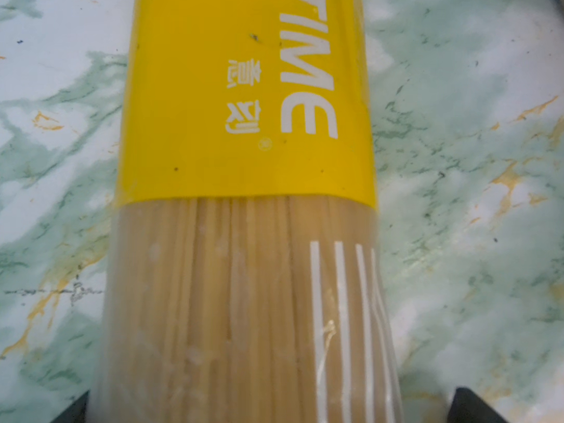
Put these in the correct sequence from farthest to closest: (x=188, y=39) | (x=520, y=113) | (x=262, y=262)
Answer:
(x=520, y=113)
(x=188, y=39)
(x=262, y=262)

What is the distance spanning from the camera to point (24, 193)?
12.0 centimetres

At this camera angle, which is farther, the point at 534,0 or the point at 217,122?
the point at 534,0

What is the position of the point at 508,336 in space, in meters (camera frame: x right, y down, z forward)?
(0.068, 0.035, 0.106)

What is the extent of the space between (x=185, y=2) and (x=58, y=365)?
0.11m

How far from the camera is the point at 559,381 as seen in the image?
0.337ft

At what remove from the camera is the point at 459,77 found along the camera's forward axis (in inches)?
5.25

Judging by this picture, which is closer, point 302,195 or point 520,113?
point 302,195

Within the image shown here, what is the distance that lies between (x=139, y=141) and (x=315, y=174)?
0.157ft

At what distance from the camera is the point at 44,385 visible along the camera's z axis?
4.03 inches

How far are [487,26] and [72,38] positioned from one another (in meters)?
0.17

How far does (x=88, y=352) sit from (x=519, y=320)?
0.13m

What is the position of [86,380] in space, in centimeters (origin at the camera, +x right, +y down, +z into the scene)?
(-5.8, 4.7, 10.3)

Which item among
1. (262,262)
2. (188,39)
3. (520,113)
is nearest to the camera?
(262,262)

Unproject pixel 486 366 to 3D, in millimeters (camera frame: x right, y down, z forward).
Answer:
(60, 42, 104)

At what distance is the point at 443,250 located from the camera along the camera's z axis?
0.11m

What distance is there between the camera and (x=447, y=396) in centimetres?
10.2

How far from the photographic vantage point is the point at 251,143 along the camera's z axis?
8.6 cm

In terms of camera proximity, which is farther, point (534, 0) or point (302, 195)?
point (534, 0)

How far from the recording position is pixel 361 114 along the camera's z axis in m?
0.10

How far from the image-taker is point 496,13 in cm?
14.2

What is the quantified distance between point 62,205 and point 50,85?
48 mm

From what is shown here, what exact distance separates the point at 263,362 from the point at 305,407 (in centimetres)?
1.1
